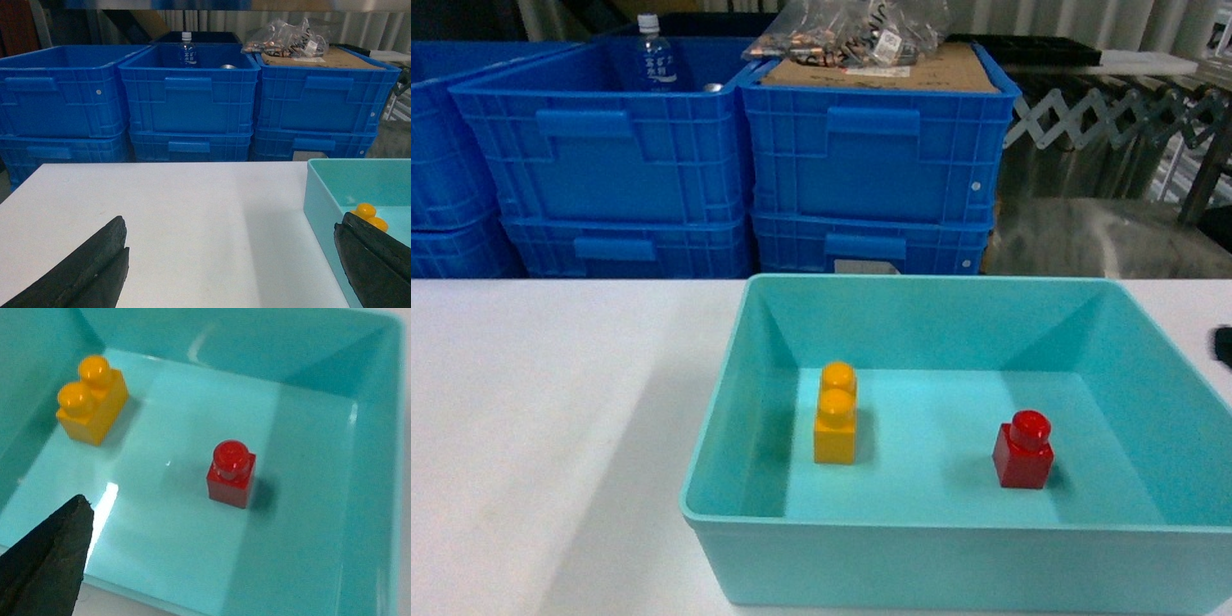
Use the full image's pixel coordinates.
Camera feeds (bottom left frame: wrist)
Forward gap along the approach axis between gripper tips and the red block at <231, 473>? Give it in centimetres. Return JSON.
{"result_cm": 14.8}
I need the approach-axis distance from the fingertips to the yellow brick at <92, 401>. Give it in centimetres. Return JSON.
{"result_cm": 21.1}
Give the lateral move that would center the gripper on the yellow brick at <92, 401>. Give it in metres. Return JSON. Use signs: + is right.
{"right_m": -0.116}
